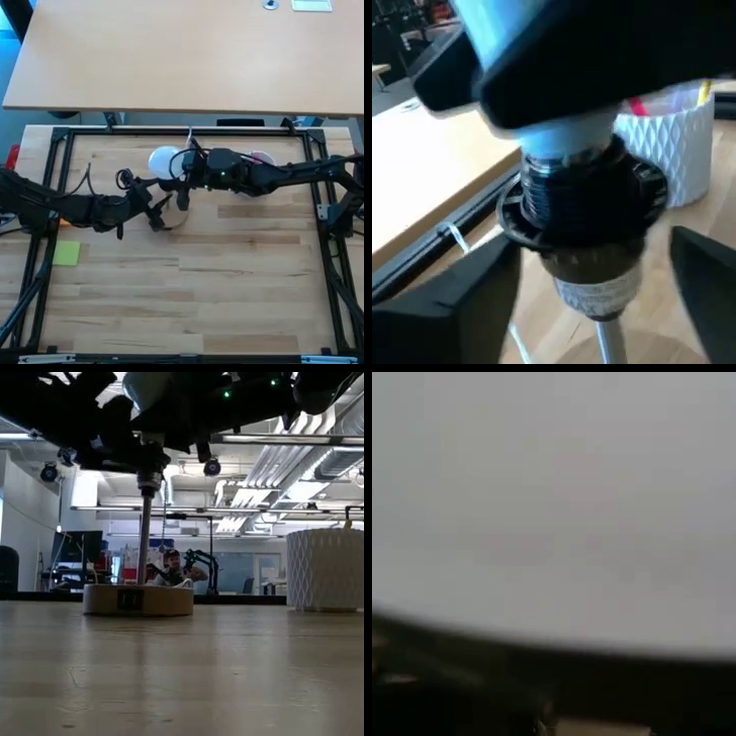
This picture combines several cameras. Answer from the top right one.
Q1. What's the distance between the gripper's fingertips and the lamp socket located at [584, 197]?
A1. 1.0in

